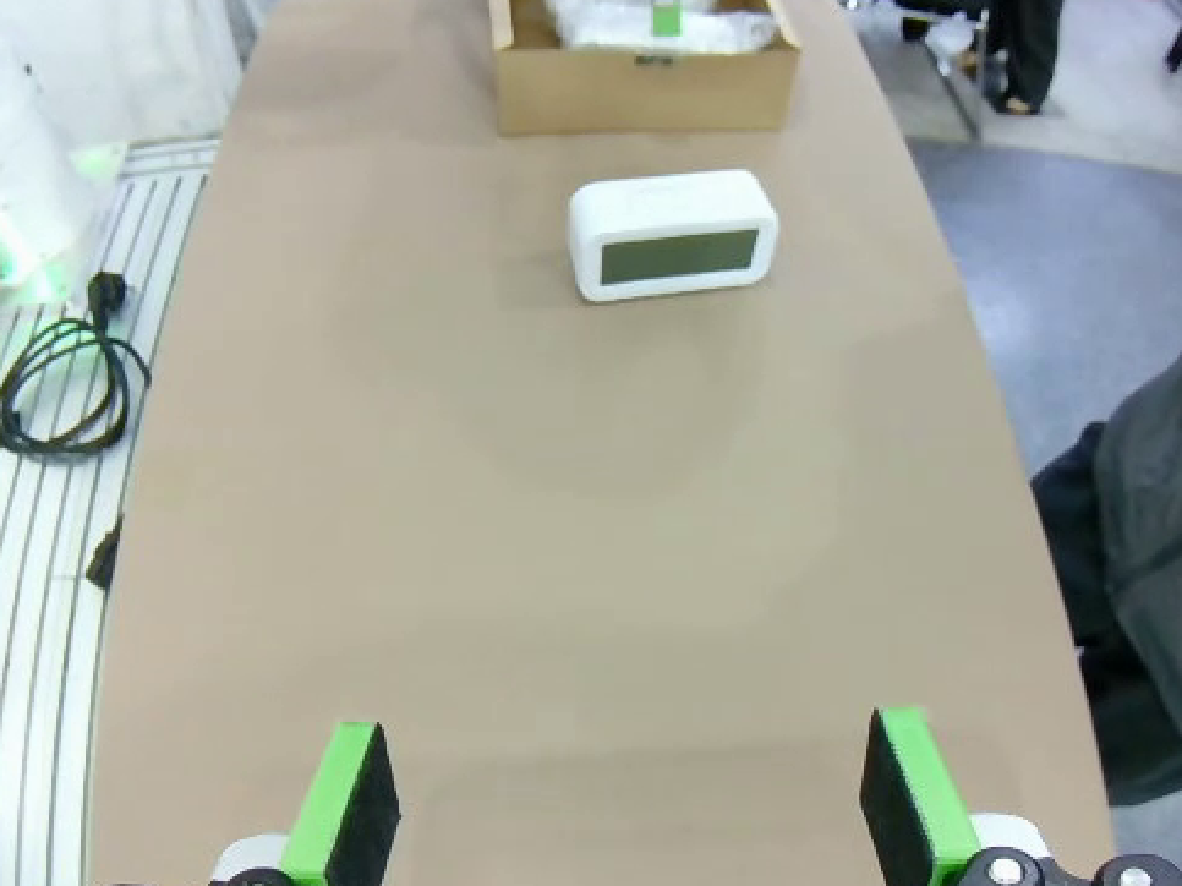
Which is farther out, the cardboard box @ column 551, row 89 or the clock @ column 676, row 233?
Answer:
That's the cardboard box.
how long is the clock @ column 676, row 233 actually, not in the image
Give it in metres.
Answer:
Approximately 0.138m.
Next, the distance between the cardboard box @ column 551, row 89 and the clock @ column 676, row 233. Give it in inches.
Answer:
Roughly 7.8in in a straight line.
